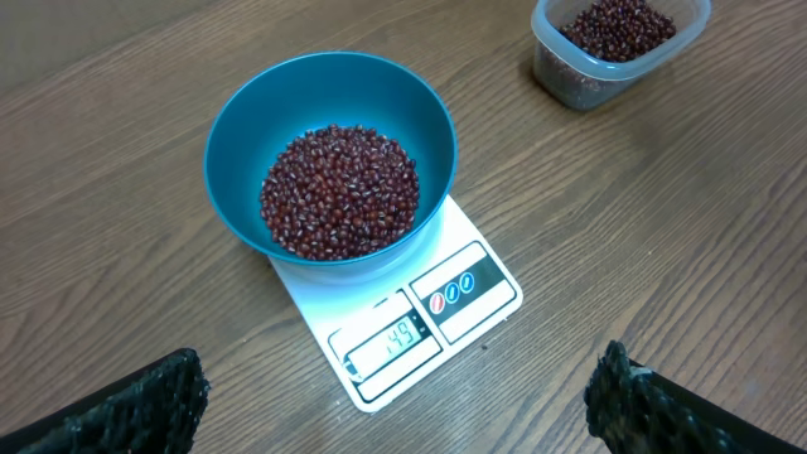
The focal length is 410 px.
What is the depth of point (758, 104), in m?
0.420
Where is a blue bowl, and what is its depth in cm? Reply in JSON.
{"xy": [348, 88], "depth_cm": 32.6}
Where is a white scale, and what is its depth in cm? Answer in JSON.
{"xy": [394, 317], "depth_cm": 30.8}
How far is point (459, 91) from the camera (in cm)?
42.4
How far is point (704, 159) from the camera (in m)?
0.391
